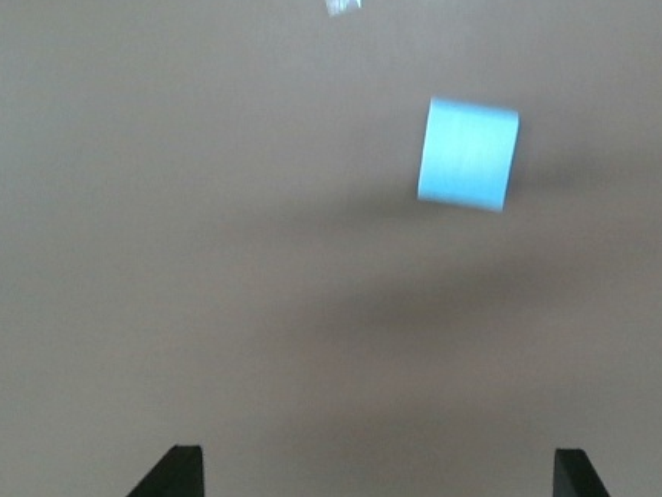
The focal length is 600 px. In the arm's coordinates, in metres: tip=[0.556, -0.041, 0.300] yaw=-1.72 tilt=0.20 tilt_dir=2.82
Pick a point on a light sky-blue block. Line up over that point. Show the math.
Light sky-blue block: pixel (469, 140)
Going straight down, the gripper lands at: (418, 204)
Offset right in the picture ≈ 0.039 m
Offset up in the picture ≈ 0.053 m
Picture right, in the arm's axes = (cos(yaw), sin(yaw)) = (cos(-1.72), sin(-1.72)) = (-0.149, -0.989)
Picture up, in the arm's axes = (-sin(yaw), cos(yaw)) = (0.989, -0.149)
Move = offset right × picture right + offset up × picture up = 0.039 × (-0.149, -0.989) + 0.053 × (0.989, -0.149) = (0.047, -0.046) m
New position = tip + move = (0.556, -0.041) + (0.047, -0.046) = (0.603, -0.087) m
Distance to move = √(0.047² + (-0.046)²) = 0.066 m
Lined up already (within 0.02 m)? 0.066 ≥ 0.02, so no
